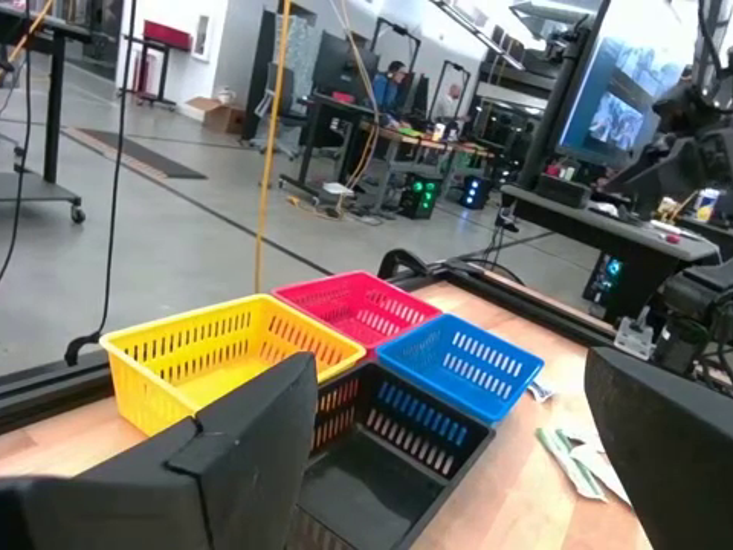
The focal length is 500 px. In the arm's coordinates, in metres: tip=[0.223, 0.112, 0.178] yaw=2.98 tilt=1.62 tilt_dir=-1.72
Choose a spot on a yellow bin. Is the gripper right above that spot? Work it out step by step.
Yellow bin: pixel (190, 356)
Going straight down, the gripper lands: below the picture
Gap right in the picture ≈ -0.128 m
Gap up in the picture ≈ 0.231 m
Picture right, in the arm's axes = (cos(yaw), sin(yaw)) = (cos(2.98), sin(2.98)) = (-0.987, 0.161)
Picture up, in the arm's axes = (-sin(yaw), cos(yaw)) = (-0.161, -0.987)
Move = gap right · picture right + gap up · picture up = -0.128 · (-0.987, 0.161) + 0.231 · (-0.161, -0.987) = (0.089, -0.249) m
New position = tip + move = (0.223, 0.112) + (0.089, -0.249) = (0.312, -0.137) m
Length of the move = √(0.089² + (-0.249)²) = 0.264 m
Lined up (within 0.02 m)? 0.264 ≥ 0.02, so no
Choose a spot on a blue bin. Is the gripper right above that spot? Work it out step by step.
Blue bin: pixel (454, 359)
Going straight down, the gripper lands: below the picture
Gap right in the picture ≈ 0.092 m
Gap up in the picture ≈ 0.371 m
Picture right, in the arm's axes = (cos(yaw), sin(yaw)) = (cos(2.98), sin(2.98)) = (-0.987, 0.161)
Picture up, in the arm's axes = (-sin(yaw), cos(yaw)) = (-0.161, -0.987)
Move = gap right · picture right + gap up · picture up = 0.092 · (-0.987, 0.161) + 0.371 · (-0.161, -0.987) = (-0.151, -0.351) m
New position = tip + move = (0.223, 0.112) + (-0.151, -0.351) = (0.072, -0.239) m
Length of the move = √((-0.151)² + (-0.351)²) = 0.382 m
Lined up (within 0.02 m)? 0.382 ≥ 0.02, so no
